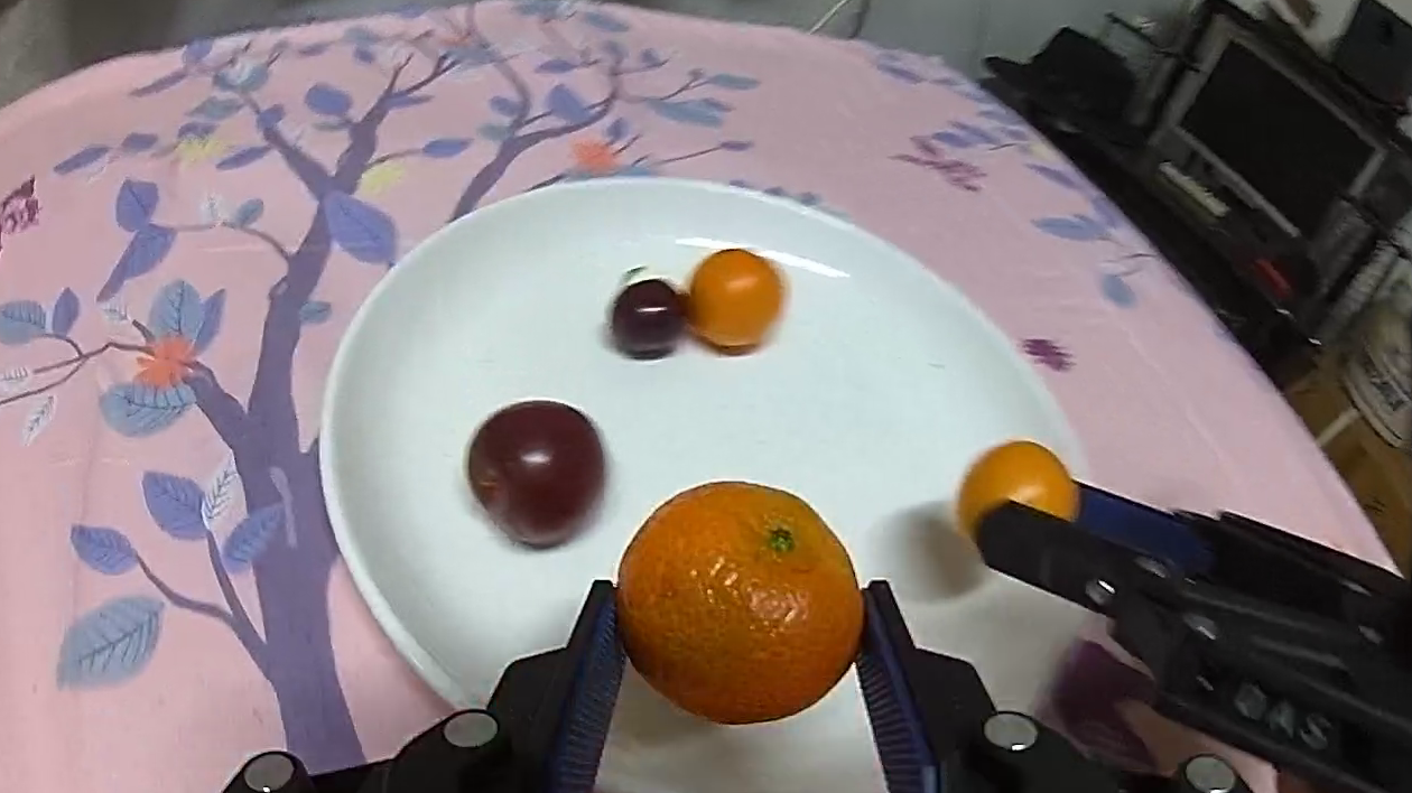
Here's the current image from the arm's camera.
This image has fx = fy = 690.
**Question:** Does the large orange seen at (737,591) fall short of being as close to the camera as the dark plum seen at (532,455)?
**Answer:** no

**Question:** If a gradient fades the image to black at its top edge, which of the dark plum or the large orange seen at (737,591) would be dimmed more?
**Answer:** the dark plum

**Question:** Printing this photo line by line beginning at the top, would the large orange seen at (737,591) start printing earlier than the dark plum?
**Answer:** no

